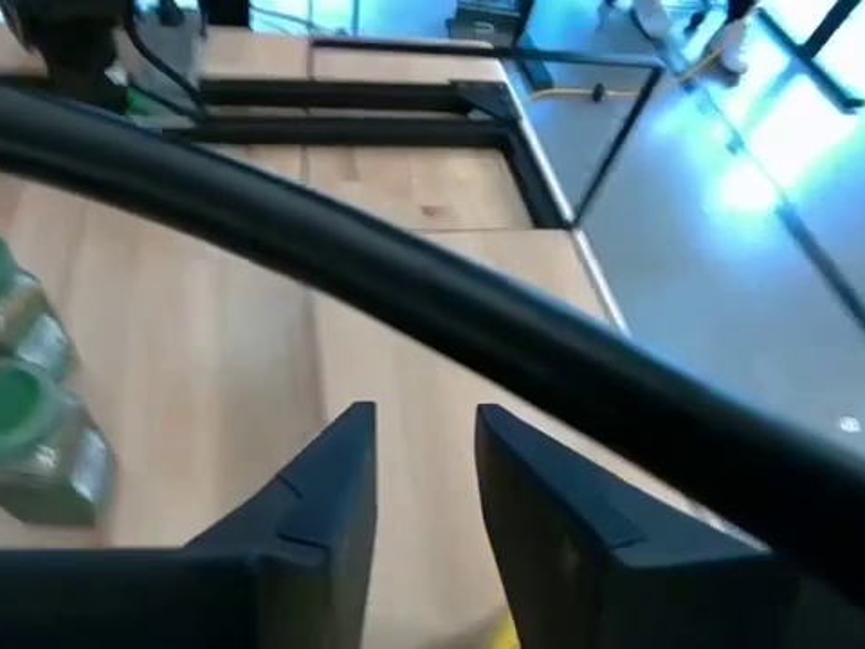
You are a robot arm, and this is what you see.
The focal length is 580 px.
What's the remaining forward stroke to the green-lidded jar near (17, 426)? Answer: 107mm
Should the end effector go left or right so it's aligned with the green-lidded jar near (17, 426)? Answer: left
